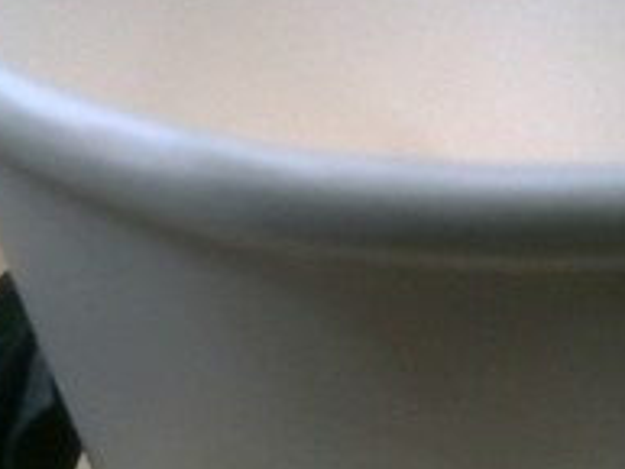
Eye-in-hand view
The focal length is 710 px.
Which one's further back, the surface at (x=98, y=40) or the surface at (x=82, y=373)? Tell me briefly. -> That would be the surface at (x=98, y=40).
What's the camera depth reading for the surface at (x=238, y=82)? Tell me briefly. -> 0.088 m.
closer one? the surface at (x=53, y=383) / the surface at (x=192, y=360)
Tell me briefly. -> The surface at (x=192, y=360) is closest.
Say the depth of the surface at (x=616, y=247). Tell me briefly. -> Roughly 0.034 m.
Along the viewing direction, how far away is the surface at (x=21, y=134)? Tell me briefly. -> 0.036 m or so.
